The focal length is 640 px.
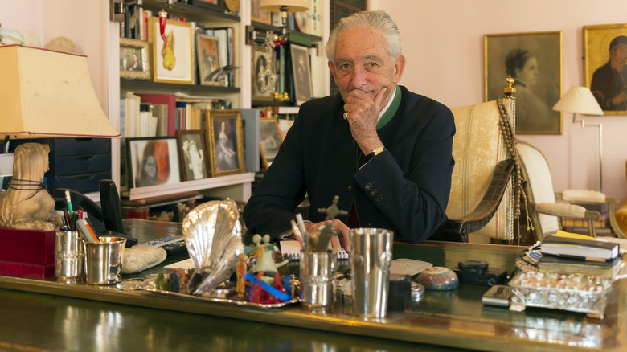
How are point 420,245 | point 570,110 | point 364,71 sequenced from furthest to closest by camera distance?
point 570,110
point 364,71
point 420,245

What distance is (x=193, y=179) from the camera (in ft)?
12.5

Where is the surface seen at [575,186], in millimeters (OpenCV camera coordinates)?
(2420, 100, 5895)

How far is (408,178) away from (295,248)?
532 mm

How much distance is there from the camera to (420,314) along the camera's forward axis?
1.05m

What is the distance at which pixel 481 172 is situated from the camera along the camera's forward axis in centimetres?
292

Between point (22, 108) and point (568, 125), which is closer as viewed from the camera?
point (22, 108)

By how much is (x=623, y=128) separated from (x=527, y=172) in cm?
231

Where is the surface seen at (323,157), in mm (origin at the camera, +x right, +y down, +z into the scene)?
(33, -60, 2121)

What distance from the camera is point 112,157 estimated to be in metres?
3.11

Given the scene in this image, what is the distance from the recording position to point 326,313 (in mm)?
1046

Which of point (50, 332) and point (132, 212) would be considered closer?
point (50, 332)

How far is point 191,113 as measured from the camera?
3863 millimetres

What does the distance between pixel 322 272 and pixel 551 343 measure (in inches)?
14.5

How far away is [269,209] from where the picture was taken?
194cm

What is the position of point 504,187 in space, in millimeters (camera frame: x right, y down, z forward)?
(817, 50, 2736)

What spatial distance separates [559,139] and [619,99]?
0.61 metres

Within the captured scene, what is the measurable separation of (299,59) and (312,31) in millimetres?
431

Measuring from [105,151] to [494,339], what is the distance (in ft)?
8.08

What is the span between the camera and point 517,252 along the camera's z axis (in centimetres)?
156

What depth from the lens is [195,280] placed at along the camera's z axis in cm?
116

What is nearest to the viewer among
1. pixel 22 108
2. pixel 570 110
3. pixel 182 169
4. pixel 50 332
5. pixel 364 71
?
pixel 50 332

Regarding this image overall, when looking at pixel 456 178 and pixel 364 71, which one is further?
pixel 456 178
